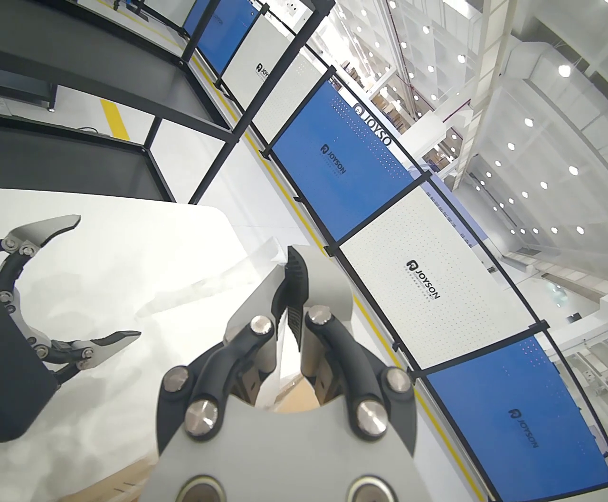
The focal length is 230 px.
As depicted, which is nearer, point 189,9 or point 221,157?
point 221,157

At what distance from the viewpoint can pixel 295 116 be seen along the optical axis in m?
2.520

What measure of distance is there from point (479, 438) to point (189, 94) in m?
2.933

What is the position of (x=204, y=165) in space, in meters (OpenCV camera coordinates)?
(-0.678, -0.670, 1.772)

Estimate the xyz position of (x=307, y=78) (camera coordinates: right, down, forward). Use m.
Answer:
(0.165, -1.886, 2.415)

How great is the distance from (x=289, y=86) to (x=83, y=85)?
269.9 centimetres

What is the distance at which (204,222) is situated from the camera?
52.6 cm

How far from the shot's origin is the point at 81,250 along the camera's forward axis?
0.326 meters

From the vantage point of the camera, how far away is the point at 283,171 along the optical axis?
104.63 inches

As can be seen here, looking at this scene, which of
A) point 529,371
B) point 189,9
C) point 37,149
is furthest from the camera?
point 189,9

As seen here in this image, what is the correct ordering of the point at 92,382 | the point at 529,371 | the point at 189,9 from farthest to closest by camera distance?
the point at 189,9, the point at 529,371, the point at 92,382

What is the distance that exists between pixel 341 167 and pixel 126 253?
2.230 meters

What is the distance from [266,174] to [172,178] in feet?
3.727

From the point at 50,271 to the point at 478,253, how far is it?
230.8cm

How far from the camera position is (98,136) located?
2.495ft

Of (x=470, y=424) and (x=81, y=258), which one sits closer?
(x=81, y=258)

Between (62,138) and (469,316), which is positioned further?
(469,316)

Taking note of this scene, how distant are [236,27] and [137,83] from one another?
349.3 centimetres

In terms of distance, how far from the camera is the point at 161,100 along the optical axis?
0.517m

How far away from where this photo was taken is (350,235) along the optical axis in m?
2.305

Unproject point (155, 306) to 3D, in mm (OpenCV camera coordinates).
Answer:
(-206, 82, 351)

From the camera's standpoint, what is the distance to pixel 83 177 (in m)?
0.663

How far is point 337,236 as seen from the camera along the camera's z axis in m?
2.384
